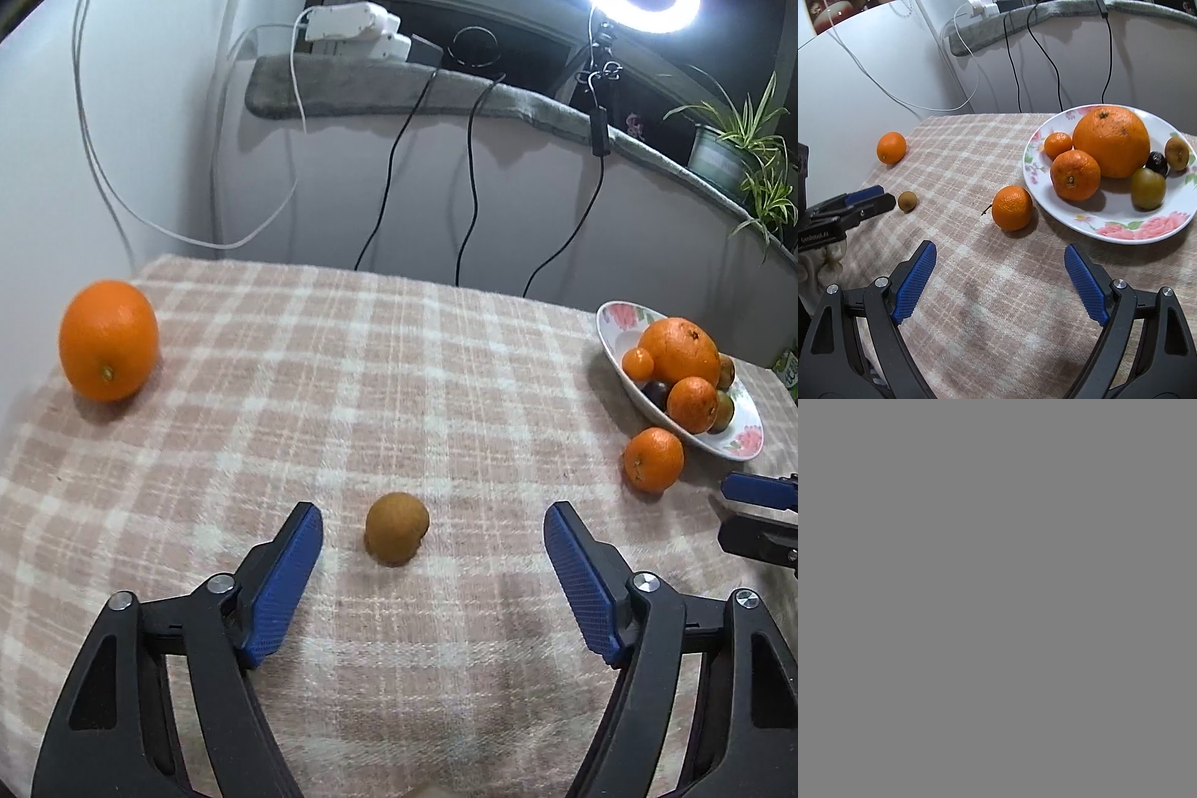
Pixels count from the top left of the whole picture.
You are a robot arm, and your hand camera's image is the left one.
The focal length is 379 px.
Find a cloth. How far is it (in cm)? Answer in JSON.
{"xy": [380, 381], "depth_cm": 21.1}
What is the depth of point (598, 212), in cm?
42.7
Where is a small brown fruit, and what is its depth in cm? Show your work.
Location: (397, 528)
Edges: (367, 514), (421, 542)
Apparent size = √((421 - 367)² + (542 - 514)²) = 61 px
Real size ≈ 2.3 cm
Depth = focal length × real size / apparent size = 379 × 2.3 / 61 = 14.3 cm
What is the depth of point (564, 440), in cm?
21.4
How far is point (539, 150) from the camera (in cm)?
36.5
